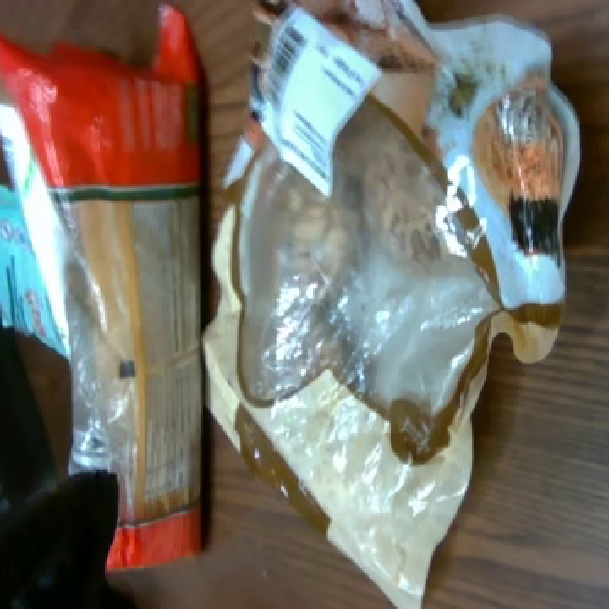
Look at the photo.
In a camera coordinate system whose z axis points into the scene, would the teal packet at 10,254 sit at a lower z than the orange-ended spaghetti pack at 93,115?
Answer: no
Nudging the orange-ended spaghetti pack sideways with fingers on its left side in the camera's view: toward the gripper or away from the gripper?
Answer: toward the gripper
To push the orange-ended spaghetti pack toward the gripper, which side of it should your hand go on, left or right, as seen from the camera?
Answer: left
Which wording, farther from or closer to, turns 'the orange-ended spaghetti pack is ___ the lens than the teal packet at 10,254' into a correct statement?
Answer: closer to
